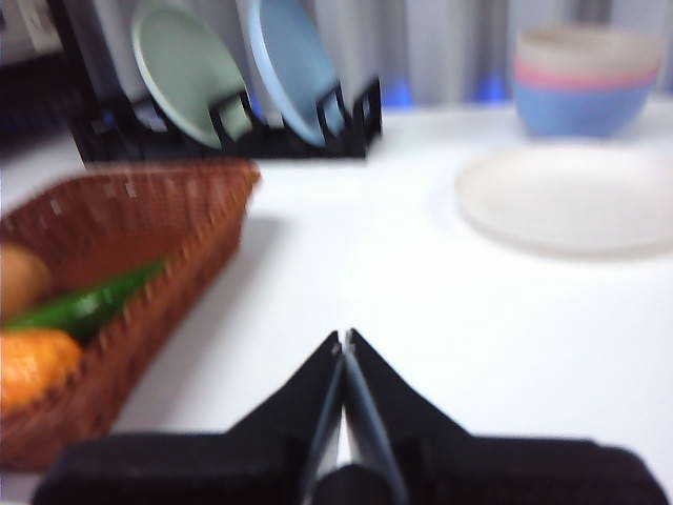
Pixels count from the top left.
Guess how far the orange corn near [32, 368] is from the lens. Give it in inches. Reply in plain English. Close to 9.3 inches.
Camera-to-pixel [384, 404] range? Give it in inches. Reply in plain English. 3.5 inches, roughly.
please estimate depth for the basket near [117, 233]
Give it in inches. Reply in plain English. 17.9 inches or so.
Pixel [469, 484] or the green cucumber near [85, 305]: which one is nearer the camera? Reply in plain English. Pixel [469, 484] is in front.
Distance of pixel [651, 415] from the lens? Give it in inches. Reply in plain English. 9.3 inches.
